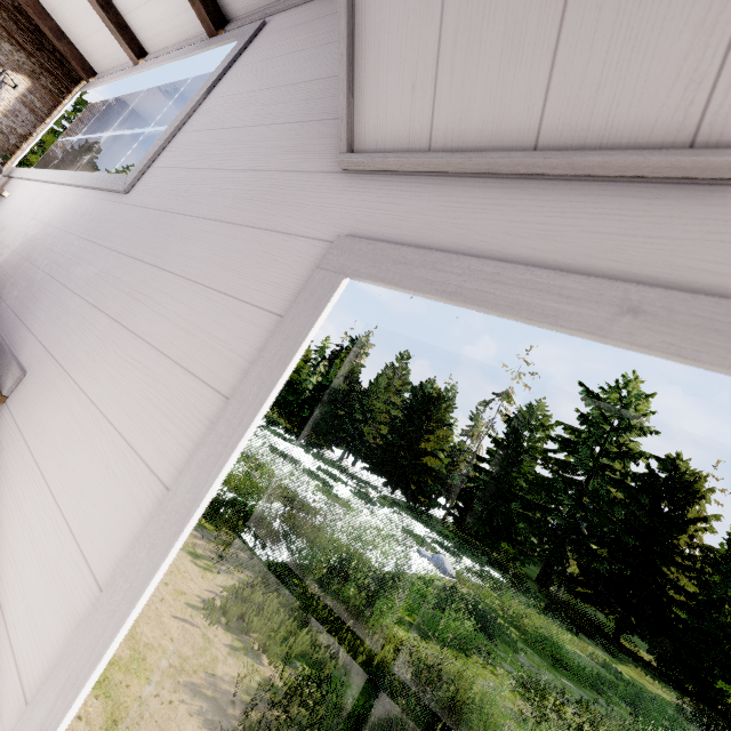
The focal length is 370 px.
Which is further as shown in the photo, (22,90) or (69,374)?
(22,90)

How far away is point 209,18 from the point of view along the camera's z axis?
2.10 metres

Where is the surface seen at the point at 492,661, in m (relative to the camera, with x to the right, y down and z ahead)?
(3.30, 7.67, 9.46)

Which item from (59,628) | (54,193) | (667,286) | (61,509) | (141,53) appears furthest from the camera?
(141,53)

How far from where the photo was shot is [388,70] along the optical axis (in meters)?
0.83

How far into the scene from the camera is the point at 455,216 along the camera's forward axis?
75 centimetres

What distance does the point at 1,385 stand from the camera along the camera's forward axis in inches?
51.6

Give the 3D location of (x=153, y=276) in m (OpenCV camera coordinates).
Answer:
(-0.70, -0.29, 1.21)

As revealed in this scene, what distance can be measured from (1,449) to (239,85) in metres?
1.72

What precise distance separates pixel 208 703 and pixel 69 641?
467cm

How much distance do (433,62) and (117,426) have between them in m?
1.12

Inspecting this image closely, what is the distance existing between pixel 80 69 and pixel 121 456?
4390mm

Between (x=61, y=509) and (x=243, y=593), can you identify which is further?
(x=243, y=593)

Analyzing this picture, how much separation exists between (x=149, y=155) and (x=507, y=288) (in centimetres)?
188

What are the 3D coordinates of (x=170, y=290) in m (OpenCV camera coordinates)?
(-0.60, -0.23, 1.12)

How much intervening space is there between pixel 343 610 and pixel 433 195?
7673 millimetres

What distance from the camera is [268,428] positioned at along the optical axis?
94.0ft

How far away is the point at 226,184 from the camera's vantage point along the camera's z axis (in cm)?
127

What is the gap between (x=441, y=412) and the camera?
56.5 meters

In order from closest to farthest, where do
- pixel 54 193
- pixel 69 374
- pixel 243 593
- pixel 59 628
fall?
pixel 59 628 → pixel 69 374 → pixel 54 193 → pixel 243 593

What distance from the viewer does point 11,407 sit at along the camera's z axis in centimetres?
124

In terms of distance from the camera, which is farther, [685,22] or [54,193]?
[54,193]

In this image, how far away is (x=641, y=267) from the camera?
54 cm
